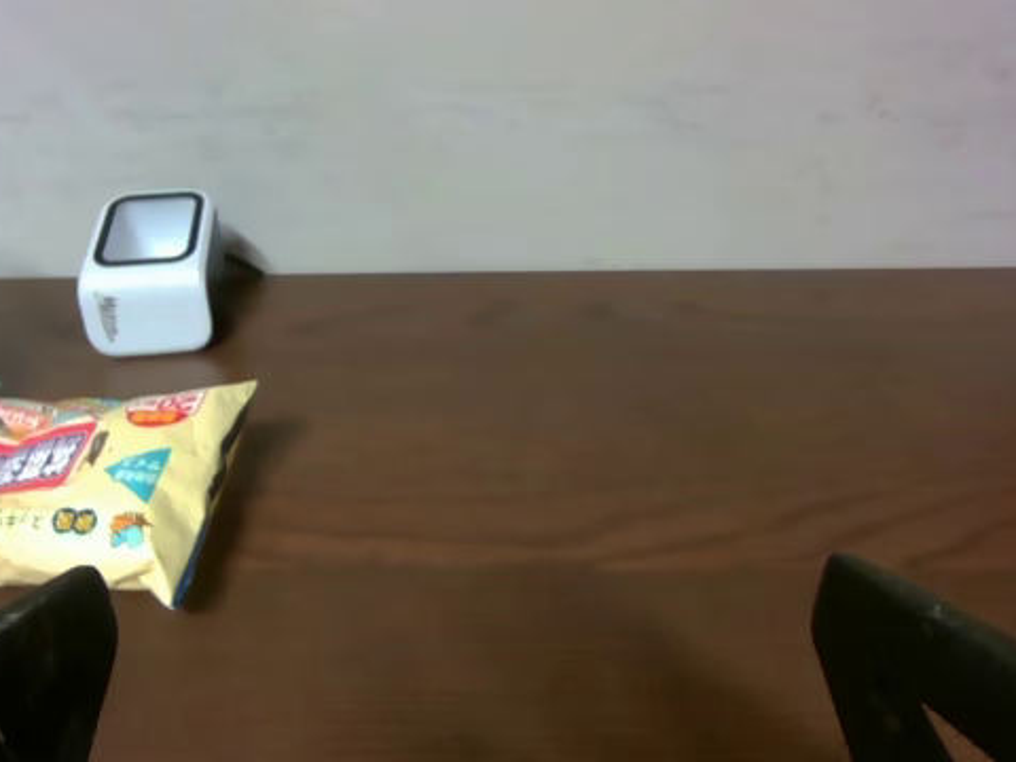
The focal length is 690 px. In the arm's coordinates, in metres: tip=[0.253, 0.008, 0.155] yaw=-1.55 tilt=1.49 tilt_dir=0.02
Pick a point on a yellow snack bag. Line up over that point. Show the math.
Yellow snack bag: at (32, 487)
Spot straight below the gripper: below the picture
Offset right in the picture ≈ -0.198 m
Offset up in the picture ≈ 0.180 m
Picture right, in the arm's axes = (cos(yaw), sin(yaw)) = (cos(-1.55), sin(-1.55)) = (0.021, -1.000)
Picture up, in the arm's axes = (-sin(yaw), cos(yaw)) = (1.000, 0.021)
Move = offset right × picture right + offset up × picture up = -0.198 × (0.021, -1.000) + 0.180 × (1.000, 0.021) = (0.176, 0.202) m
Goal = tip + move = (0.253, 0.008) + (0.176, 0.202) = (0.429, 0.210) m
Length of the move = √(0.176² + 0.202²) = 0.268 m
Lined up before moving (within 0.02 m)? 0.268 ≥ 0.02, so no
